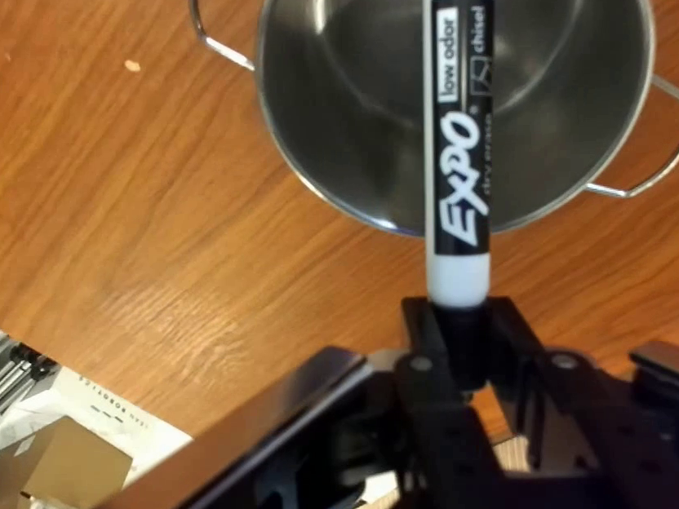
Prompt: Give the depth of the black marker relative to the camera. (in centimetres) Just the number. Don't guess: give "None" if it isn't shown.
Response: 14.5

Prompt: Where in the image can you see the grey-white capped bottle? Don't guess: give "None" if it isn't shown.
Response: None

